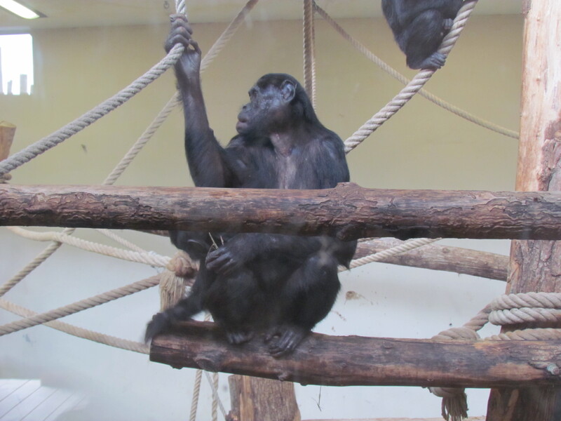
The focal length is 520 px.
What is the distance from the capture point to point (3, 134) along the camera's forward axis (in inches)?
133

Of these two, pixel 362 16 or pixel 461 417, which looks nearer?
pixel 461 417

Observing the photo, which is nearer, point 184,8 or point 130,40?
point 184,8

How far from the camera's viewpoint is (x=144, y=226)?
1.28 m

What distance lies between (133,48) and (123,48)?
8 centimetres

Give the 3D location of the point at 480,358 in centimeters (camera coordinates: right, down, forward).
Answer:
(70, 52, 181)

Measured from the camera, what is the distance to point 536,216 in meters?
1.32

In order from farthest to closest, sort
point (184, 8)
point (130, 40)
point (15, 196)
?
point (130, 40) → point (184, 8) → point (15, 196)

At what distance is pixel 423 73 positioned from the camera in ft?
8.79

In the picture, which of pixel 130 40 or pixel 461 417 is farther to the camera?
pixel 130 40

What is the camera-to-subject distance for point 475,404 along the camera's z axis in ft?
14.9

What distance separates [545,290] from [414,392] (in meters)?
2.77

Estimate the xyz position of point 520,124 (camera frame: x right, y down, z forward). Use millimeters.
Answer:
(1062, -380, 2289)

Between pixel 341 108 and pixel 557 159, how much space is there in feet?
7.56

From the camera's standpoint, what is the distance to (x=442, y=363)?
1.81 m

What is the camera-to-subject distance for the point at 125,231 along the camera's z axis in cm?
445

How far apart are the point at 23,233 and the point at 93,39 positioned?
1705 millimetres

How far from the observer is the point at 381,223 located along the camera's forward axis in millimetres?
1318

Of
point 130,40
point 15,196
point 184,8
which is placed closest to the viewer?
point 15,196

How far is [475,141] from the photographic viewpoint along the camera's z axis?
442cm

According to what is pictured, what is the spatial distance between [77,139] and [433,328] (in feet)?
11.2

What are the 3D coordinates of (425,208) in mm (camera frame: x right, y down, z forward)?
(368, -6, 1315)

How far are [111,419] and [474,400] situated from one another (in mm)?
3191
